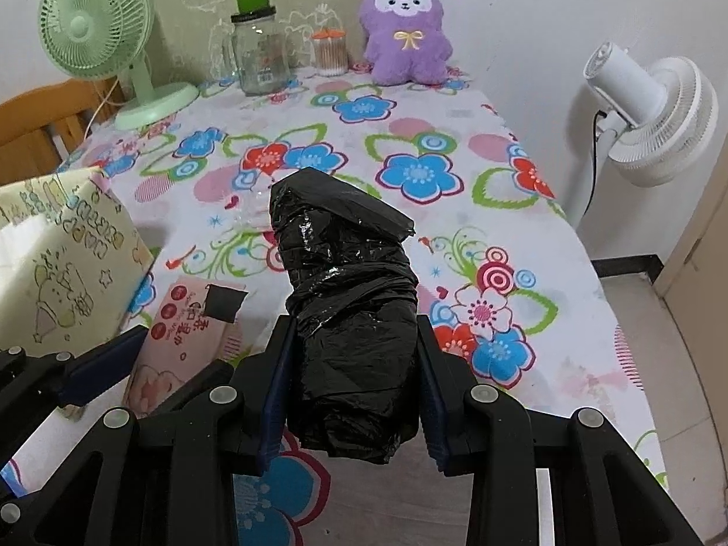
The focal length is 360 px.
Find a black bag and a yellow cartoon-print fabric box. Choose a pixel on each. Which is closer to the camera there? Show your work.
Black bag: at (353, 402), depth ≈ 8.4 cm
Yellow cartoon-print fabric box: at (67, 299), depth ≈ 17.1 cm
Compare the depths: 8.4 < 17.1
Closer to the camera: black bag
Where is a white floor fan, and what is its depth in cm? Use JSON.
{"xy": [642, 117], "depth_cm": 47.1}
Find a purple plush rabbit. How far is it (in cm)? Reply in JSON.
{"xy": [402, 14], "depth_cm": 47.7}
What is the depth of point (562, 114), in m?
0.680
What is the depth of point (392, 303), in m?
0.110
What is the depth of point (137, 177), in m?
0.388
